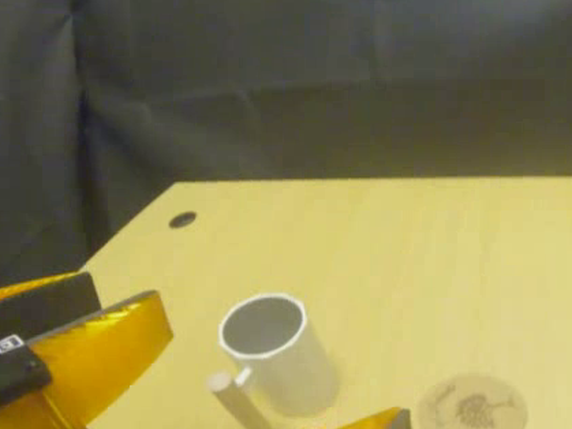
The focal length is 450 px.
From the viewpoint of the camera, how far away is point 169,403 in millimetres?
399

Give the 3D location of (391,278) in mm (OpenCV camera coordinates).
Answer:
(118, 82, 484)

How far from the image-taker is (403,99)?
65.8 cm

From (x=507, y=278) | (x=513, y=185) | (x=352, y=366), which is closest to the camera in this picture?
(x=352, y=366)

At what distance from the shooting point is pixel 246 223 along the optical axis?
69.9 centimetres

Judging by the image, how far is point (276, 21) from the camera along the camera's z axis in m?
0.701

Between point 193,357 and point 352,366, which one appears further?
point 193,357

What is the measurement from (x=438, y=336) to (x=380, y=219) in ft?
0.868

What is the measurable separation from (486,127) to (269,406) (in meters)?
0.541

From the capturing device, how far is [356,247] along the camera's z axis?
1.832ft

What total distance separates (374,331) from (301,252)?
19.9 cm

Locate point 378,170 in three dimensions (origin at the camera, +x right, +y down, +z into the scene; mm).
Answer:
(160, -87, 747)

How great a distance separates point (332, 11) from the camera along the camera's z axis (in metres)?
0.644

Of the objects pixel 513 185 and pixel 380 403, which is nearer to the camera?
pixel 380 403

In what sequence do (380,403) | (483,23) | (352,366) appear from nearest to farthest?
(380,403), (352,366), (483,23)

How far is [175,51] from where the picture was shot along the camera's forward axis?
0.825 metres

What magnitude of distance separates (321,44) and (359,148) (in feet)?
0.698

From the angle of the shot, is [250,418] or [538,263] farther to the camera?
[538,263]

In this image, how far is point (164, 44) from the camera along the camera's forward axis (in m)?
0.830

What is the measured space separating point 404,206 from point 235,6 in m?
0.512

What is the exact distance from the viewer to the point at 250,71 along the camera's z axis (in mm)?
770

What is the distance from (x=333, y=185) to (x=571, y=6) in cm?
49.7

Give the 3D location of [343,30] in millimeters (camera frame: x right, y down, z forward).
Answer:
(66, -330, 651)
